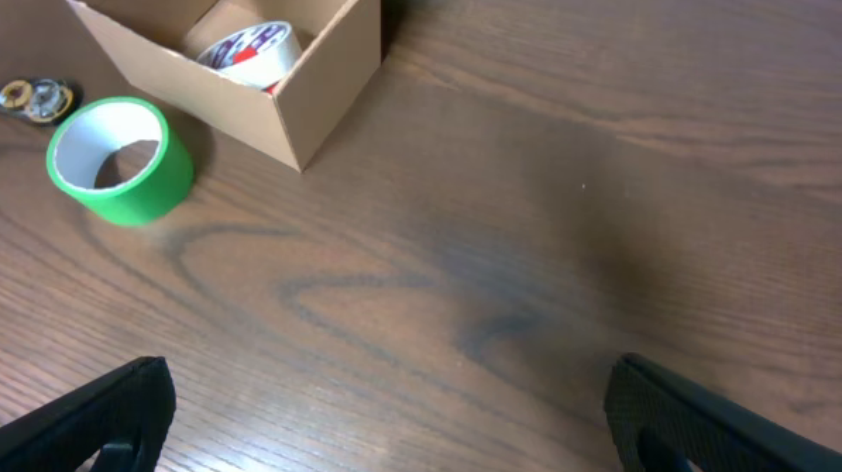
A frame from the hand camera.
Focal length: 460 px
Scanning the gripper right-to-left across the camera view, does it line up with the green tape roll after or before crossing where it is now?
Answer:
after
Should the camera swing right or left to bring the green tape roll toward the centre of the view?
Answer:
left
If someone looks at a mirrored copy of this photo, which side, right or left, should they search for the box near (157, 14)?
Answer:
right
